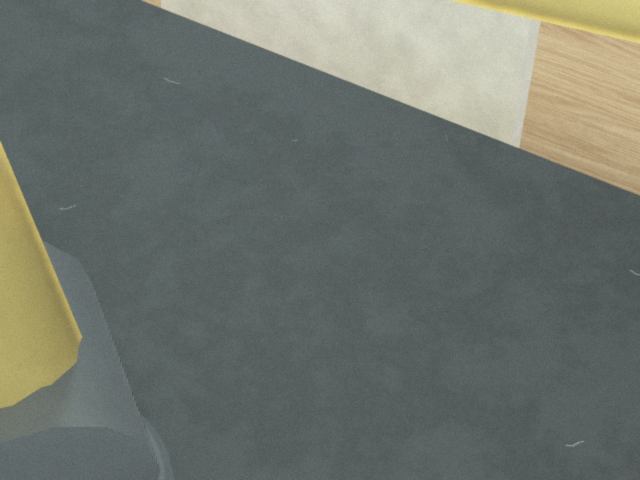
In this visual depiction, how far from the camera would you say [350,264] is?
0.776 metres

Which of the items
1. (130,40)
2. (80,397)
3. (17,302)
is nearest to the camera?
(17,302)

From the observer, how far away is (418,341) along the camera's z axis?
73.8 cm

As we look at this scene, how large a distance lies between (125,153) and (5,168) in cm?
36.1

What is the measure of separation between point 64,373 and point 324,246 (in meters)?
0.273

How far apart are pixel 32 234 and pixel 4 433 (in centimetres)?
7.7

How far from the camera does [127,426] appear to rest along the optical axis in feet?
1.772

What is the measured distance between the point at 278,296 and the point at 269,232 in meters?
0.050

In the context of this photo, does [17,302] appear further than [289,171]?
No

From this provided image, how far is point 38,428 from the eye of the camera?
0.514m

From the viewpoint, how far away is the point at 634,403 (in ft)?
2.334

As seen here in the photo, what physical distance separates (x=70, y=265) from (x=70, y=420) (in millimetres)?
99

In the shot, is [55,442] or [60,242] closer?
[55,442]

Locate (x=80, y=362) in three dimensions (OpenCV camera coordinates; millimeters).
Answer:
(-97, 49, 547)

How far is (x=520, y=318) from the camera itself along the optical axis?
751 mm

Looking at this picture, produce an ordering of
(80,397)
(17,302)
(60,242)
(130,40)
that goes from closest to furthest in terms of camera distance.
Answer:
(17,302), (80,397), (60,242), (130,40)

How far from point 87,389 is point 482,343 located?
0.884 feet

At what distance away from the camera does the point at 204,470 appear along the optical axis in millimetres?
677

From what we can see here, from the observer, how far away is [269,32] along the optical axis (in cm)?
190.6

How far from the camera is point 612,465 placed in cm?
68.4

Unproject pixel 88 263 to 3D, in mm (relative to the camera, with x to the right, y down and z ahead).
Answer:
(-132, 13, 772)

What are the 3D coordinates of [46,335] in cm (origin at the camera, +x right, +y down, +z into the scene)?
(-10.5, 3.7, 51.9)
